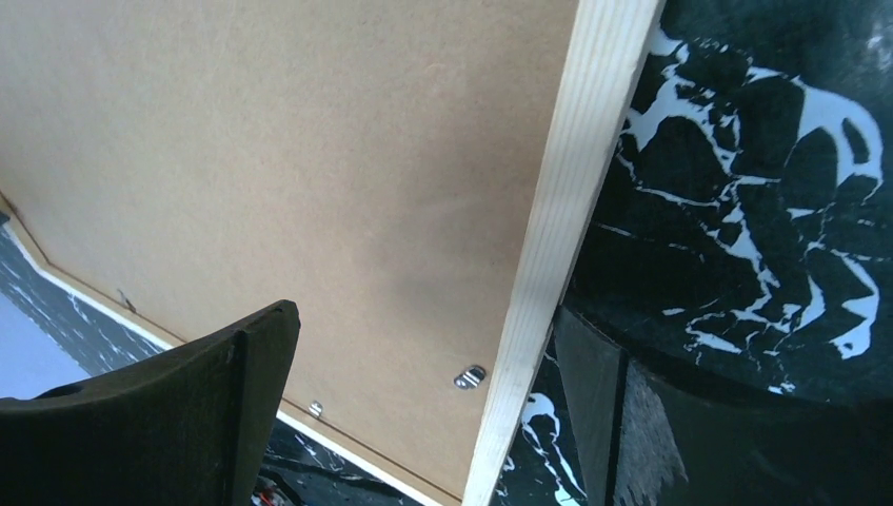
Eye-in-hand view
For alignment with the brown backing board at column 264, row 152, is a left correction of the hand required? Format: JSON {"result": true}
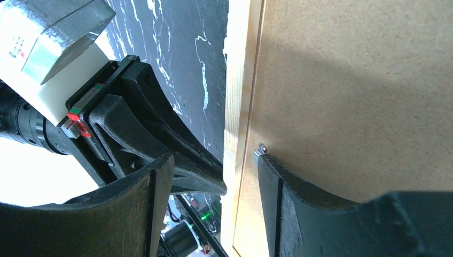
For alignment with the brown backing board at column 351, row 112, is a left correction of the hand required? Format: JSON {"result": false}
